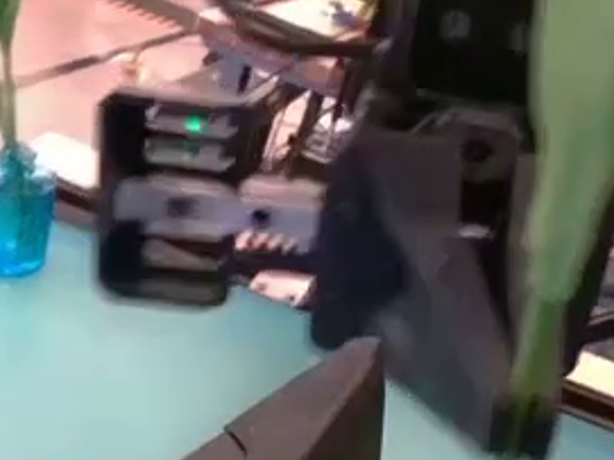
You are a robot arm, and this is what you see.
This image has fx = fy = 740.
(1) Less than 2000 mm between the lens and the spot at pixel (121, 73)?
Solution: no
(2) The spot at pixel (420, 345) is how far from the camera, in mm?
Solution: 146
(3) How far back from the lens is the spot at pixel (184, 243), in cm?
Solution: 20.6
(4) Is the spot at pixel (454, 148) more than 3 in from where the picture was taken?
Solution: yes
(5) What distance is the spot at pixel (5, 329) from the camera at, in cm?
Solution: 61.9
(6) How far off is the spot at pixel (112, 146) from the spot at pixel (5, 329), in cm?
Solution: 47.2
